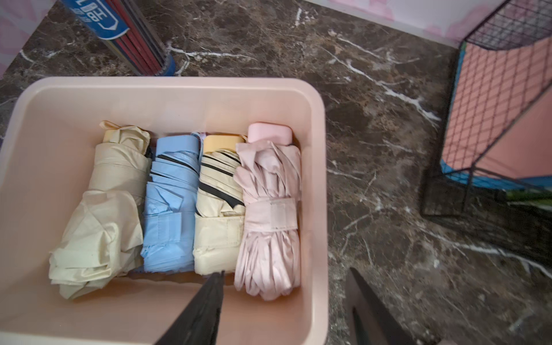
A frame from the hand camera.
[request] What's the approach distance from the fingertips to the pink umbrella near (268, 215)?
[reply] 101 millimetres.
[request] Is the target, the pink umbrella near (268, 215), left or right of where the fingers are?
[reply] Left.
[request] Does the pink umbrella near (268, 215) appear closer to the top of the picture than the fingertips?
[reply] Yes.
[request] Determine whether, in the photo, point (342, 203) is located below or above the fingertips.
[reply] Above.
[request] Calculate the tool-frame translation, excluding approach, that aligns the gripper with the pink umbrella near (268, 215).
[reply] 11 millimetres left, 39 millimetres down.
